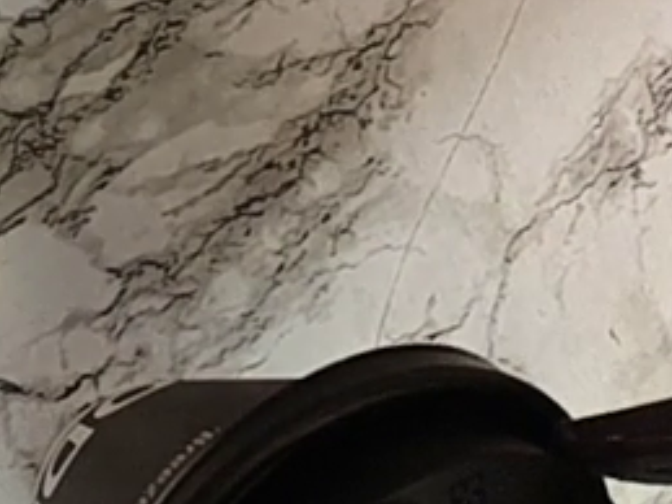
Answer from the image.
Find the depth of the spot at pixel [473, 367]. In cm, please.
11.9 centimetres
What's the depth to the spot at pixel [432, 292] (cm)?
25.6 centimetres
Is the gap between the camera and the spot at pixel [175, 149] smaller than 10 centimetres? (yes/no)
no
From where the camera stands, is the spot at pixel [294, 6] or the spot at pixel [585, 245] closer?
the spot at pixel [294, 6]
